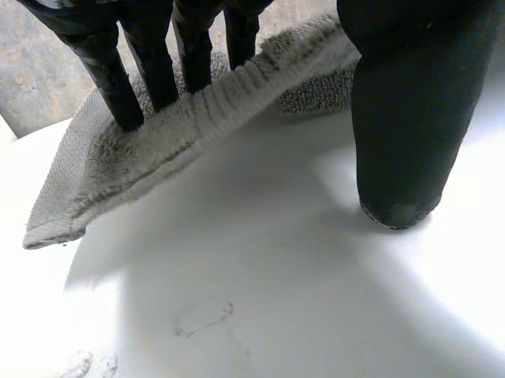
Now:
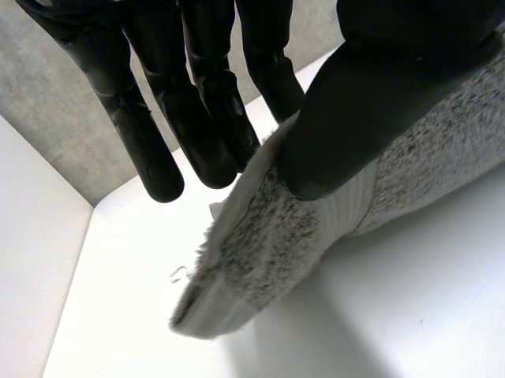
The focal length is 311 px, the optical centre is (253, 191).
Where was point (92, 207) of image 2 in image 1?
[16, 138]
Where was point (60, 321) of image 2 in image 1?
out of view
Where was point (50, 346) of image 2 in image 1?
out of view
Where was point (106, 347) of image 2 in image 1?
out of view
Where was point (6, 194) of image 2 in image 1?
out of view
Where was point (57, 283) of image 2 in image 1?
out of view
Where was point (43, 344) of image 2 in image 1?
out of view
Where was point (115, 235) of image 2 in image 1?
[5, 170]
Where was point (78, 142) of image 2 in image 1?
[11, 42]
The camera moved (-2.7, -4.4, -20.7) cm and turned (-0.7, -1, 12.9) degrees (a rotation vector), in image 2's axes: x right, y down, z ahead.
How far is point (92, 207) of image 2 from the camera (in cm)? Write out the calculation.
Match in image 1: (16, 138)
Lens distortion: small
Corrected for the turn = (16, 138) rotated by (0.7, 1, -12.9) degrees = (18, 188)
Shift in x = 18 - 92 = -74 px
Pixels from centre = 18 - 253 = -235 px
Depth = (focal length * move right - pixels from centre * move ahead) / shift = (311 * (-2.7) - (-235) * (-20.7)) / (-74) = (-839.7 - 4864.5) / (-74) = -5704.2 / (-74) = 77.1 cm
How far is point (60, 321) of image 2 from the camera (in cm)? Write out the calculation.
Match in image 1: out of view, so can't triangulate
Depth: about 43.6 cm
